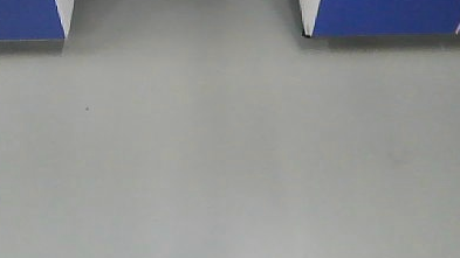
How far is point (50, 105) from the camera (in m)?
1.54
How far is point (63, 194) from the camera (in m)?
1.38
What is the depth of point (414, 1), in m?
1.47
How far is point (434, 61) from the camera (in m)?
1.63
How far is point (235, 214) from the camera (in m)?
1.35
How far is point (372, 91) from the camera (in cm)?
155.1
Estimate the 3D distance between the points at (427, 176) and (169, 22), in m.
0.83
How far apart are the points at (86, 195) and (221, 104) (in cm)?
41.9
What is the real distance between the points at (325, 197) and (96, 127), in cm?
60.2
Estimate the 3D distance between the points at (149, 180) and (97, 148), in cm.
16.1
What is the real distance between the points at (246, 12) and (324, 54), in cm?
27.6
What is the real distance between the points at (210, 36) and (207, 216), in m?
0.55
